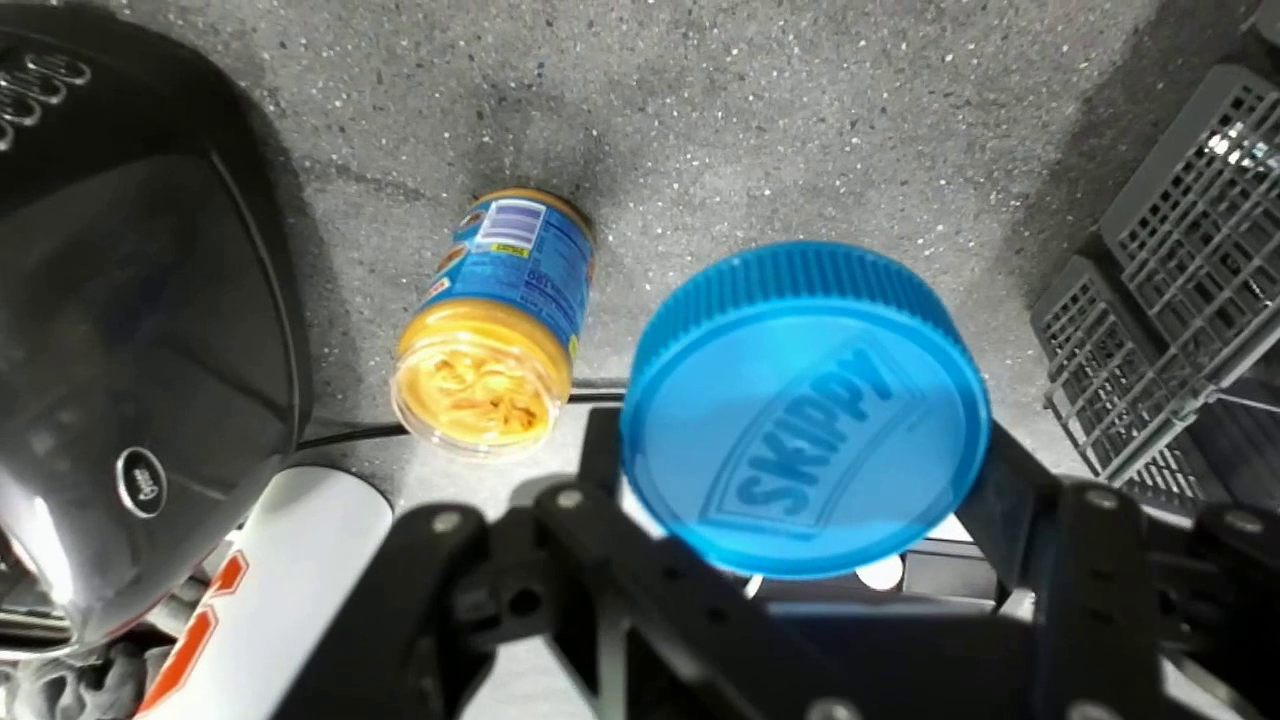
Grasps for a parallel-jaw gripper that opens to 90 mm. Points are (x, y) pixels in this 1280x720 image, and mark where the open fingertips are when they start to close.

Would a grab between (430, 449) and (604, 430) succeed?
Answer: No

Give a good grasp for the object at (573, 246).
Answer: [[387, 323], [586, 388]]

